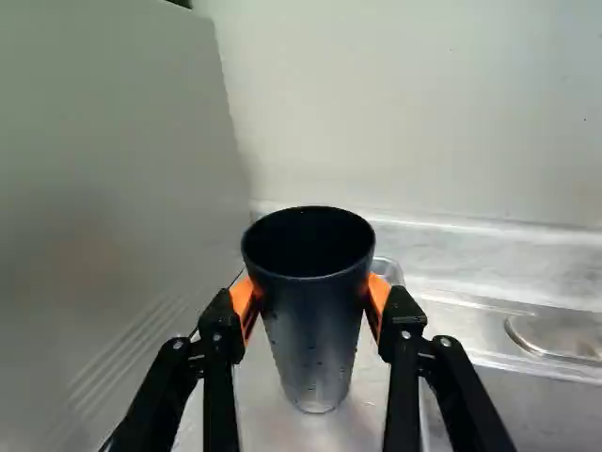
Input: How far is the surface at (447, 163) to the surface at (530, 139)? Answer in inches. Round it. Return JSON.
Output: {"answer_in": 3}
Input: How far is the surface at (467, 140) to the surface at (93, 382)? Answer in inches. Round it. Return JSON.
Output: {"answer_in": 17}
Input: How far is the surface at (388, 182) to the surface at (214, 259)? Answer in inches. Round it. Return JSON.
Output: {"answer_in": 10}
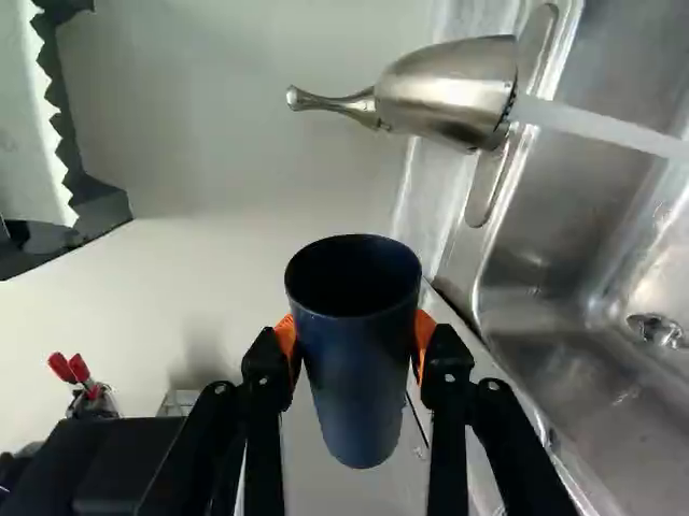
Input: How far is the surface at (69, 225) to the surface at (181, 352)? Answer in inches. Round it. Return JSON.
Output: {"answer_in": 15}
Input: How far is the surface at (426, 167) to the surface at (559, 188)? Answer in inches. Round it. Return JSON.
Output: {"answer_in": 7}
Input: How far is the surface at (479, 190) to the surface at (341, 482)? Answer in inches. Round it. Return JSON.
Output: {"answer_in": 18}
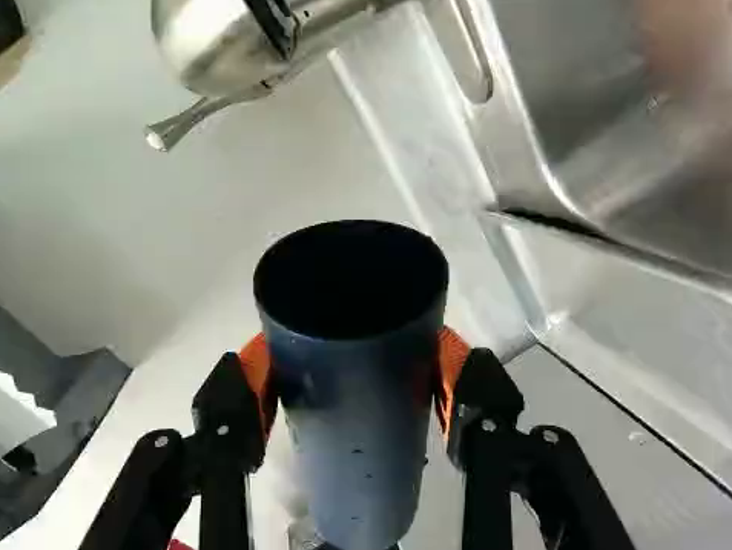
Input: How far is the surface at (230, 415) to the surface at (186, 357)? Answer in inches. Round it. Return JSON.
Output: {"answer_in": 17}
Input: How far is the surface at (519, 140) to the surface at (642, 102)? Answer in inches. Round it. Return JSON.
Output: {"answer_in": 4}
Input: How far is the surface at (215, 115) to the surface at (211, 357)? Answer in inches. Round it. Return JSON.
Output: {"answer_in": 12}
